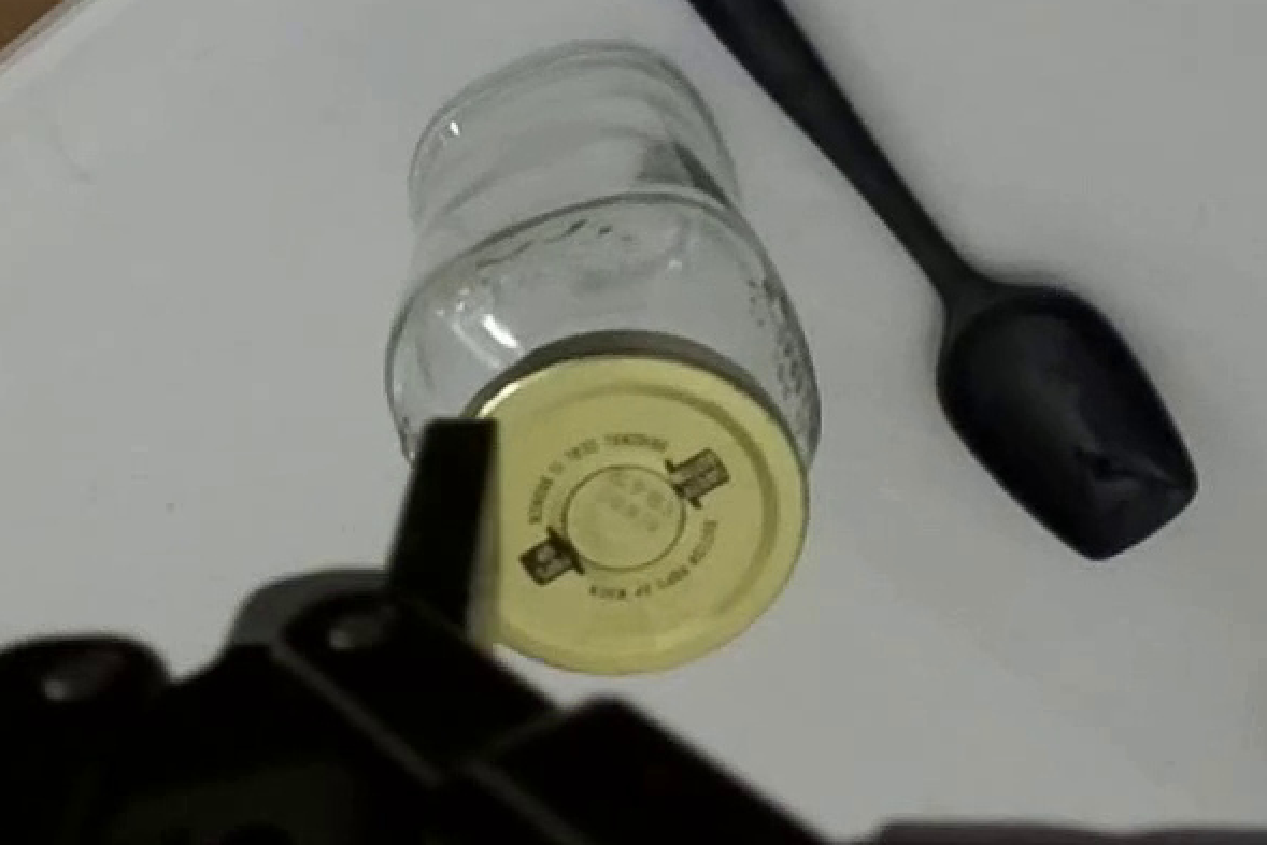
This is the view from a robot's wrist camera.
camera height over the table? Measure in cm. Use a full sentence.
The lens's height over the table is 40.9 cm.
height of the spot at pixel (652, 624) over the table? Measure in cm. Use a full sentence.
The spot at pixel (652, 624) is 17.6 cm above the table.
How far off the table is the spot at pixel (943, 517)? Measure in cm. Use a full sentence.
Measured up from the table, the spot at pixel (943, 517) is at 0.0 cm.
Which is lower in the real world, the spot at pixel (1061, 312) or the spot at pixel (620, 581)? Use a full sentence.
Of the spot at pixel (1061, 312) and the spot at pixel (620, 581), the spot at pixel (1061, 312) is lower.
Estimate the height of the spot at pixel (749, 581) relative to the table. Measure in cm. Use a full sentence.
The spot at pixel (749, 581) is 17.7 cm above the table.
